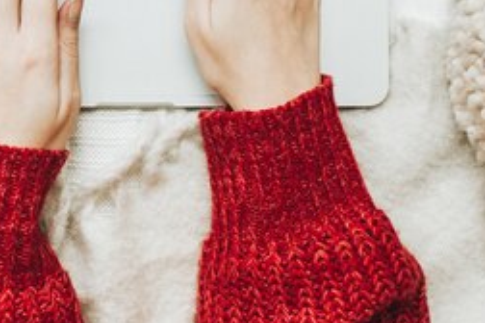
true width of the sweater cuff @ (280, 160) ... 9 cm.
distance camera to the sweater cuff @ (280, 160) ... 98 cm.
